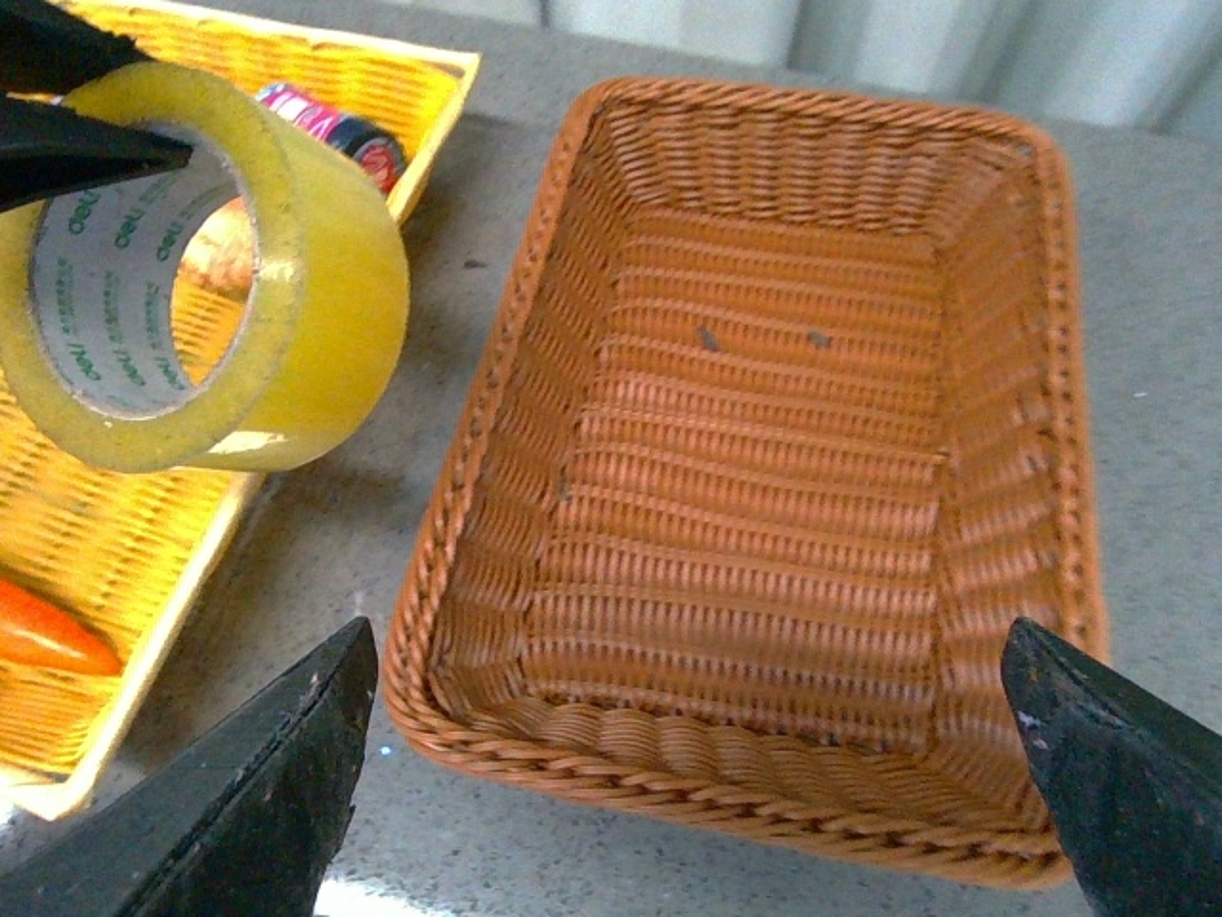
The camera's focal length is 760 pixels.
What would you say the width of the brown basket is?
0.24 m
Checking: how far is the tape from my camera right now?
0.19 m
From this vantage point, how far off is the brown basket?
0.35 m
